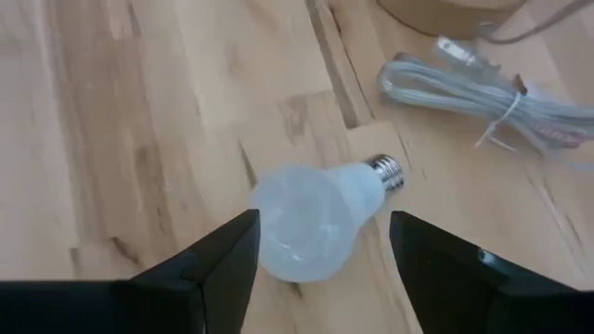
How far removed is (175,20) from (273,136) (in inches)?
4.16

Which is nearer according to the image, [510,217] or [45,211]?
[45,211]

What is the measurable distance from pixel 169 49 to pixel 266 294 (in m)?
0.166

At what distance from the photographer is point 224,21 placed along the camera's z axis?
0.205 metres

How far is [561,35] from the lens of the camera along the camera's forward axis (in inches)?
8.92

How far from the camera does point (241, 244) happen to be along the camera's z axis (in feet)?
0.259

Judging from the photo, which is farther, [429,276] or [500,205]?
[500,205]

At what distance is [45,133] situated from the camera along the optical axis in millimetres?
176

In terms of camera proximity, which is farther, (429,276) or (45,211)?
(45,211)

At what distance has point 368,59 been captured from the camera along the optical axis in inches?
8.21

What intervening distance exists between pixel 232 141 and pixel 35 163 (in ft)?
0.370

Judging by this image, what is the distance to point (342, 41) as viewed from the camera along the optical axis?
0.210 meters

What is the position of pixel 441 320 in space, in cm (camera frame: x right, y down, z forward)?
(3.6, 3.9, 7.5)

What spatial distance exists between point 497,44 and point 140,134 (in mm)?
259

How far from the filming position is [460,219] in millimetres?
186

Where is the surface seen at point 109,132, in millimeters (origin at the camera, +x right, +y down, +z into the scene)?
(-115, -22, 180)

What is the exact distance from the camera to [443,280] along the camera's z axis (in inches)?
2.90
